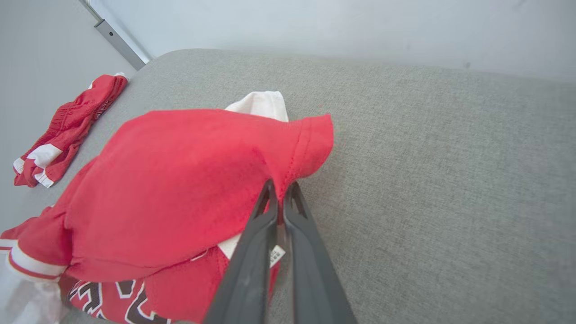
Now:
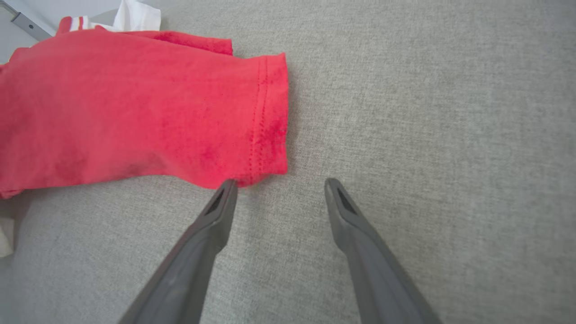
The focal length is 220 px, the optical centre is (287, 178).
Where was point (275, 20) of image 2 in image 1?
[470, 193]
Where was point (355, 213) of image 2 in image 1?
on the gripper
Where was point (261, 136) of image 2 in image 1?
moved
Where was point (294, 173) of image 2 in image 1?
moved
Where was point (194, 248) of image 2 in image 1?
on the gripper
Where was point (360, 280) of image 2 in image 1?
on the gripper
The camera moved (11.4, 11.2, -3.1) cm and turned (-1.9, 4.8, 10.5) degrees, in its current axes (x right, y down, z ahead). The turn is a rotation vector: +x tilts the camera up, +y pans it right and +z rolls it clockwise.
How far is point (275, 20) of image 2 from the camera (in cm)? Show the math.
Match in image 1: (470, 193)
Lens distortion: small
Without the rotation = (470, 193) rotated by (1.9, -4.8, -10.5) degrees = (440, 155)
Disparity in x = 440 - 275 = 165 px
Pixels from centre = 440 - 287 = 153 px
Depth = (focal length * move right - pixels from centre * move ahead) / disparity = (220 * 11.4 - 153 * (-3.1)) / 165 = (2508 - (-474.3)) / 165 = 2982.3 / 165 = 18.1 cm
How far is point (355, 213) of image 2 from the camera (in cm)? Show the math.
Match in image 1: it moves with the camera, so can't triangulate
Depth ≈ 8.6 cm
